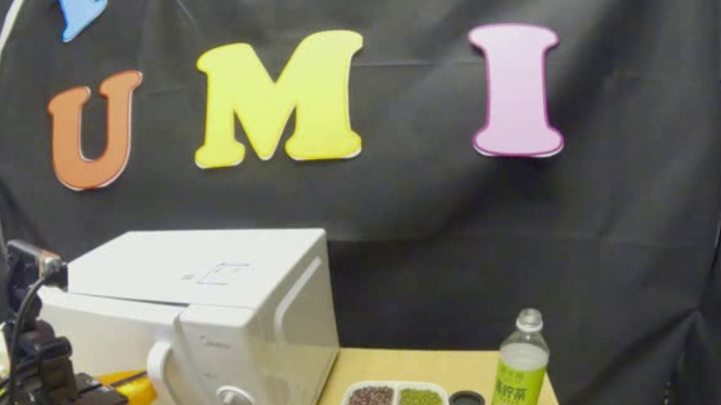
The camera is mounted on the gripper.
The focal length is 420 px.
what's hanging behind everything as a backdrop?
a black cloth or sheet
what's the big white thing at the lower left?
It's a white microwave oven.
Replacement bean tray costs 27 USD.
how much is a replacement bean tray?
A replacement bean tray is 27 USD.
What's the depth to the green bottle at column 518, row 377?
It's about 0.412 m away.
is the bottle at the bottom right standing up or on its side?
The bottle is standing upright.
